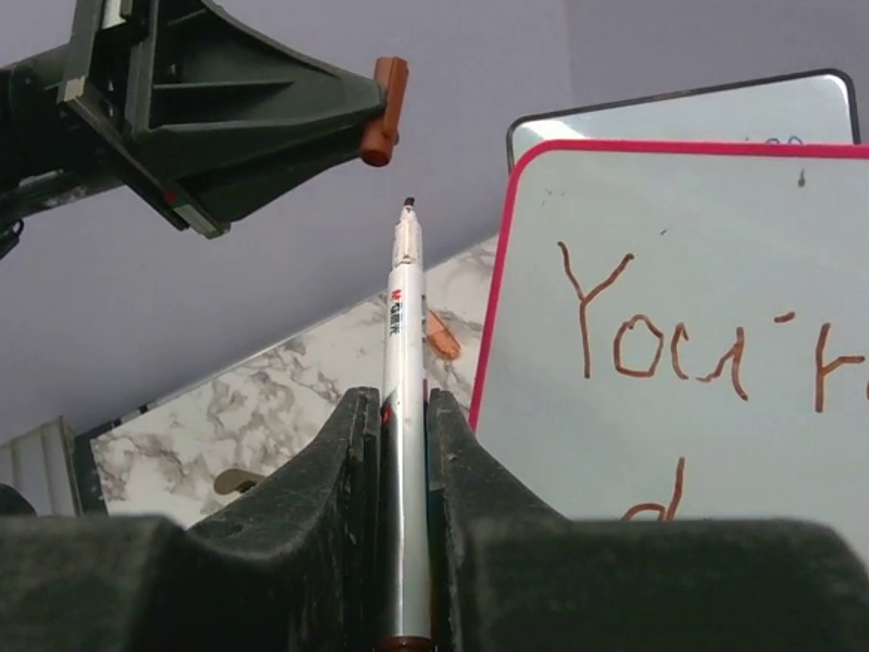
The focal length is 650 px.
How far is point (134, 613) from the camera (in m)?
0.03
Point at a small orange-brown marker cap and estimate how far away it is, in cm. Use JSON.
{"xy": [380, 138], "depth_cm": 21.4}
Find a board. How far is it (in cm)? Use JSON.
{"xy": [792, 108], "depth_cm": 55.2}
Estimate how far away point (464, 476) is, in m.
0.10
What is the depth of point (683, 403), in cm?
30.2
